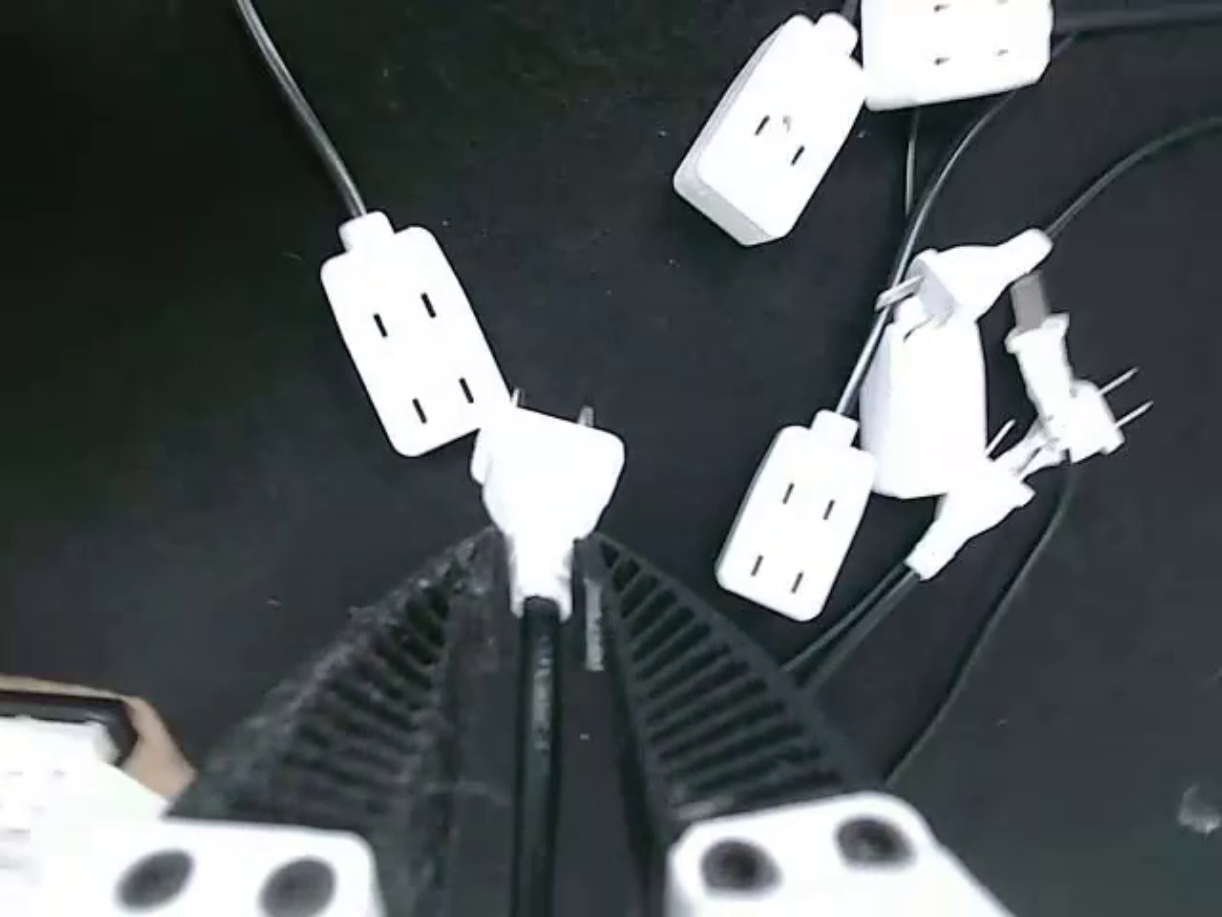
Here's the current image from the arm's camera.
The real-world width of the white outlet socket is close to 3 cm.
When the white two-prong plug and the white outlet socket are compared by distance to the camera, the closer is the white two-prong plug.
The overall length of the white outlet socket works out to 6 cm.
In camera coordinates, the loose plugs has a depth of 26 cm.
